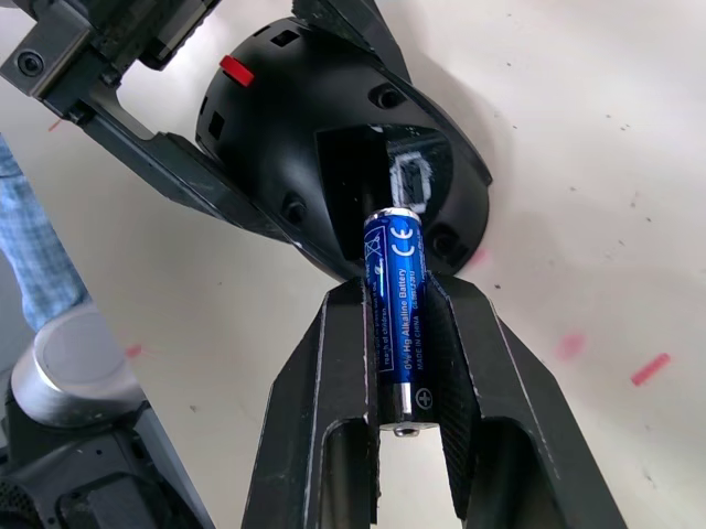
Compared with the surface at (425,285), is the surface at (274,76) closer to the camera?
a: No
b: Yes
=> a
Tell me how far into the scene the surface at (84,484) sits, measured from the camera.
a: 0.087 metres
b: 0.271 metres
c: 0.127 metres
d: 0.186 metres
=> b
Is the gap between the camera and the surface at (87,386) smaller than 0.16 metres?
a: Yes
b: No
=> b
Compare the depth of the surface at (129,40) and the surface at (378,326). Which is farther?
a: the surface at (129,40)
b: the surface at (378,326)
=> a
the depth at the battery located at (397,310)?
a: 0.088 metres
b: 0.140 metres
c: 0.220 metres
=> a
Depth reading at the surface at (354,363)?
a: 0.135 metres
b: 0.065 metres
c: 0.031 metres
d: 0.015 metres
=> b
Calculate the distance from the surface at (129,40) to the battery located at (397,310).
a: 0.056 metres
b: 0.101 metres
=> b
